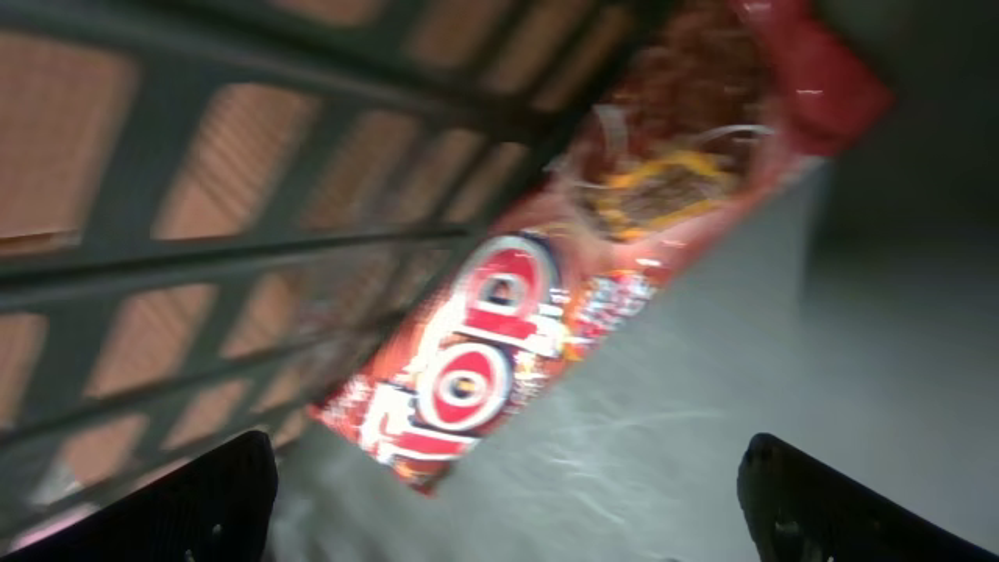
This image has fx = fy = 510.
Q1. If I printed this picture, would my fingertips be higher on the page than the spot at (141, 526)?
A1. yes

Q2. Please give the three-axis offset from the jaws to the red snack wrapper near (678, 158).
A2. 41 mm right, 46 mm up, 47 mm forward

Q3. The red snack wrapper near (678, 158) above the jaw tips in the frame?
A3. yes

